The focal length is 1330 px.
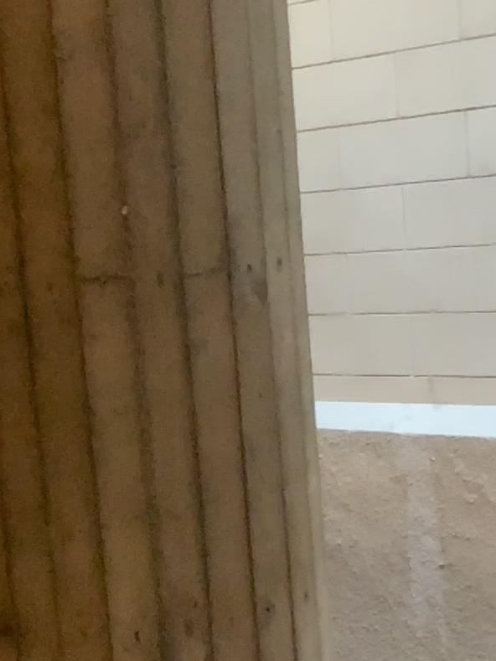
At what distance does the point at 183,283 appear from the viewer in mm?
1571

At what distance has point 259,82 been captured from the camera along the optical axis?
1.60 meters

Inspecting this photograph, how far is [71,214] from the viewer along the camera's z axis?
1.53 metres

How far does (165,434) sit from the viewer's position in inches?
62.0

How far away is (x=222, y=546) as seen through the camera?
1.62 metres

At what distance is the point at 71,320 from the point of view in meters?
1.54

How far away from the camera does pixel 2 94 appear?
5.02 ft

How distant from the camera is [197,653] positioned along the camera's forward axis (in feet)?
5.29

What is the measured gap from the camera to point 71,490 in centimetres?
157
